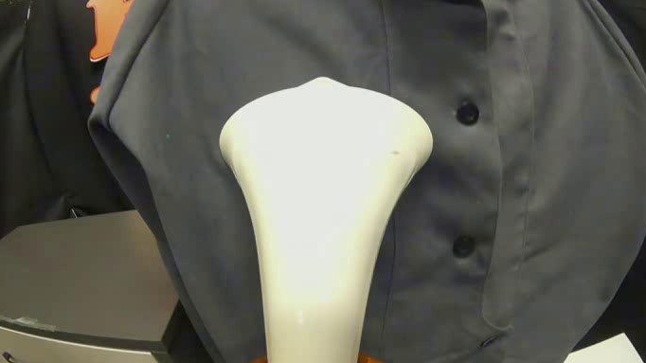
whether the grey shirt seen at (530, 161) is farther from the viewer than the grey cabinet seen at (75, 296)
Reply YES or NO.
NO.
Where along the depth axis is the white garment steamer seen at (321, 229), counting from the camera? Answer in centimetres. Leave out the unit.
10.8
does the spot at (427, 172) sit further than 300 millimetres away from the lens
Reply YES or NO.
NO.
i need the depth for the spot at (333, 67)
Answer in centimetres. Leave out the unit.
16.7
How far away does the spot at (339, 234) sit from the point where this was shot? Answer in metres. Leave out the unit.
0.109
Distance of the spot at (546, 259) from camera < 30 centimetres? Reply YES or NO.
YES.
